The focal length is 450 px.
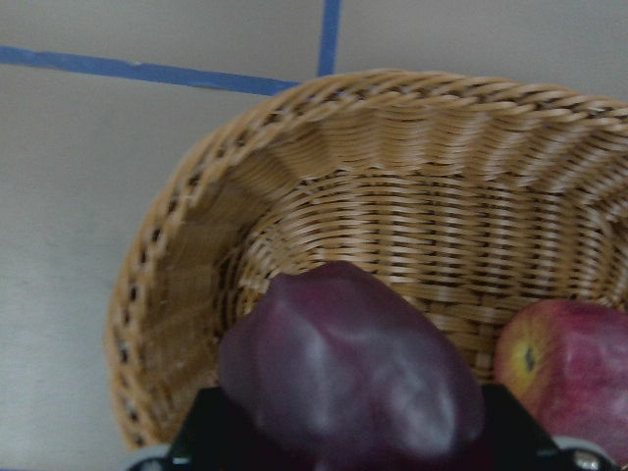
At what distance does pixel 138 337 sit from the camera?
0.189 meters

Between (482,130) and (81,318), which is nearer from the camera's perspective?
(482,130)

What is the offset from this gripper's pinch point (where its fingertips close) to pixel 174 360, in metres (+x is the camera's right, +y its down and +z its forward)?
(-0.079, 0.000, 0.052)

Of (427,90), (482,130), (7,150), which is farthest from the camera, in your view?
(7,150)

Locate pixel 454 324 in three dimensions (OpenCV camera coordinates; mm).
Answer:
(79, 54, 267)

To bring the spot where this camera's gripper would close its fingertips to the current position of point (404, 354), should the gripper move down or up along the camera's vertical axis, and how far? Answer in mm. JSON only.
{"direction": "up", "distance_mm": 25}

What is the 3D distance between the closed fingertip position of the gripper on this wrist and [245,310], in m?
0.103

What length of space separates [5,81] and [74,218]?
8.4 centimetres

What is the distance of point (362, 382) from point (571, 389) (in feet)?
0.446

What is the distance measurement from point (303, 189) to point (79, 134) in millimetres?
129

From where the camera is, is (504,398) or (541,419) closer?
(504,398)

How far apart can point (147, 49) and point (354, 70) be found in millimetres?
118

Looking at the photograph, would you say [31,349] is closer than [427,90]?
No

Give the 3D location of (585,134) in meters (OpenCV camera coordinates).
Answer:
(0.131, -0.048, 0.223)

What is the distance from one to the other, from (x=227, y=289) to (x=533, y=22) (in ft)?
0.795

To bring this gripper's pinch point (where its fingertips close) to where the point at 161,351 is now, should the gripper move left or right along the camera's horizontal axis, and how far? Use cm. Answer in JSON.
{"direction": "left", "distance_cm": 8.2}

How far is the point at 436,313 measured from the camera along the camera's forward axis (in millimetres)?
266

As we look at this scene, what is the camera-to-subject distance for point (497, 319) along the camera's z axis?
0.882 feet

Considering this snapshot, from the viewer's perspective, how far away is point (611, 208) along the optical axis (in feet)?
0.893

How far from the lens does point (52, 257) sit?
0.254m

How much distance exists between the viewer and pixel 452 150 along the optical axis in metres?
0.245

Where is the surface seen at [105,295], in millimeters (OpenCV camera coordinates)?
(-121, 36, 256)

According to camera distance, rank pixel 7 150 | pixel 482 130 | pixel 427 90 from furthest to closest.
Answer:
pixel 7 150, pixel 482 130, pixel 427 90

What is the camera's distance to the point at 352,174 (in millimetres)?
257

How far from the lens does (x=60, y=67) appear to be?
0.826ft

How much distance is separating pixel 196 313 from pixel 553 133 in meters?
0.201

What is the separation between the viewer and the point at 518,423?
0.121 meters
